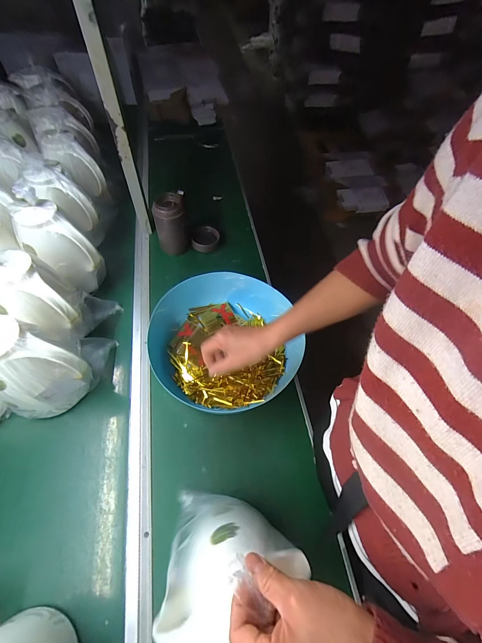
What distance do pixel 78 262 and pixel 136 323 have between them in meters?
0.204

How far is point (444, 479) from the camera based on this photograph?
0.684 ft

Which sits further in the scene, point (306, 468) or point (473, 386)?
point (306, 468)

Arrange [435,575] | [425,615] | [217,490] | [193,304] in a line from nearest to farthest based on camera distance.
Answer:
1. [435,575]
2. [425,615]
3. [217,490]
4. [193,304]

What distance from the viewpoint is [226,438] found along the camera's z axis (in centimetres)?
61.2

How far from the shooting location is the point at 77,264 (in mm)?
712

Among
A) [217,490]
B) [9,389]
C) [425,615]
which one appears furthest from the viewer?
[217,490]

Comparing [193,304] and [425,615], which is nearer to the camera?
[425,615]

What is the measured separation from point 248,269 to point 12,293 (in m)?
0.585

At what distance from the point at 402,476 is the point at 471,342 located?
0.418 ft

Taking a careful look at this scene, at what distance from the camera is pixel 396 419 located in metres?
0.235

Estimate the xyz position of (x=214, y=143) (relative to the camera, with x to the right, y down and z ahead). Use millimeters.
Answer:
(-122, -818, 1303)

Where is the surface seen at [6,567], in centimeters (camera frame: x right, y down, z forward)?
(-40.7, 42.6, 49.2)

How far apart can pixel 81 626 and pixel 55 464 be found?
265 millimetres

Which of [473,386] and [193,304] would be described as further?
[193,304]

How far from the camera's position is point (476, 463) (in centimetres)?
18.5

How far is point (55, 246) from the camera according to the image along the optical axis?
657 millimetres

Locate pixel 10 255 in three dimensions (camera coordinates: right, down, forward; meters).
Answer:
(-0.451, -0.128, 0.555)

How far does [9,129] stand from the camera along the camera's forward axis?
940mm

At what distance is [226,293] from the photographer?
0.778 metres

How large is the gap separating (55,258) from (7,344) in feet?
0.997

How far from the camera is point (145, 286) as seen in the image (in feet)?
2.590

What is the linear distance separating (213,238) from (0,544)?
848 millimetres
